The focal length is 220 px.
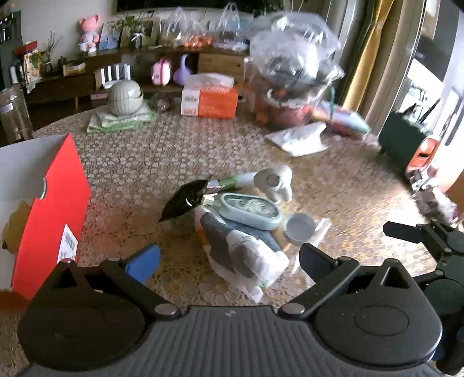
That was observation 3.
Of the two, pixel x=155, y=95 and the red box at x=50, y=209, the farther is pixel x=155, y=95.
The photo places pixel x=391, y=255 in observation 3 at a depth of 281mm.
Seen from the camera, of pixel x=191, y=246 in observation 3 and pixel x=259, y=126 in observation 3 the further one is pixel x=259, y=126 in observation 3.
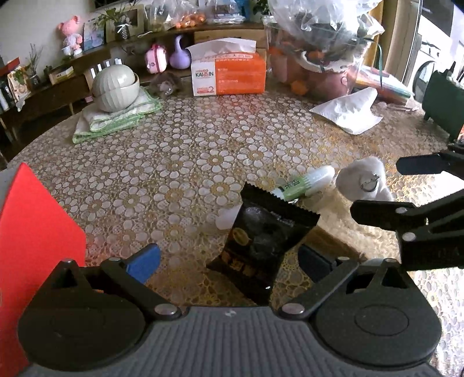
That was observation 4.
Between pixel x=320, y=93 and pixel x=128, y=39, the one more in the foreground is pixel x=320, y=93.
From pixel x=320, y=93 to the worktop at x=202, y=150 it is 256mm.
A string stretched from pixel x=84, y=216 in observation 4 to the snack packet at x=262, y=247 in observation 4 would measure 198mm.
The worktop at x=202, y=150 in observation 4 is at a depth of 268mm.
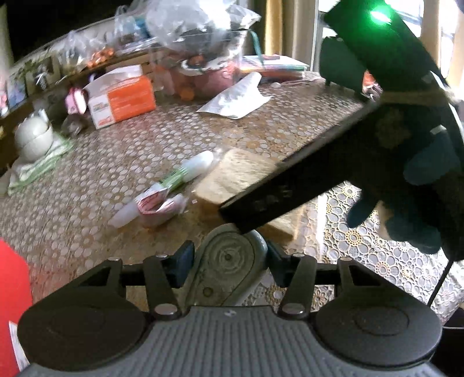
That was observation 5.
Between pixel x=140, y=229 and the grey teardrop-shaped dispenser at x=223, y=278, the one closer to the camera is the grey teardrop-shaped dispenser at x=223, y=278.
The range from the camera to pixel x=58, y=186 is 259mm.
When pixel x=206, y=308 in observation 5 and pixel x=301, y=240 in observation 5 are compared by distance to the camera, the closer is pixel x=206, y=308 in observation 5.
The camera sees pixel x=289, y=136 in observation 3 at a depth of 459mm.
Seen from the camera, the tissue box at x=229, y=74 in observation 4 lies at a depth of 332mm.
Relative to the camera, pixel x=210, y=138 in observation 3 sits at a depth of 437mm.
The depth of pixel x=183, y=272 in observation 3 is 232mm.
